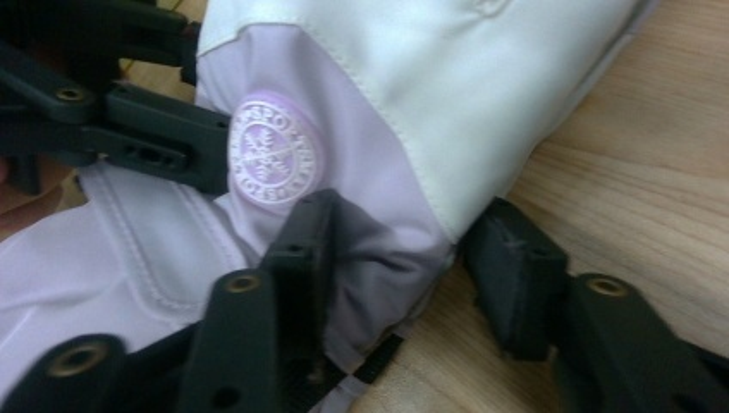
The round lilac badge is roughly 22 mm across.
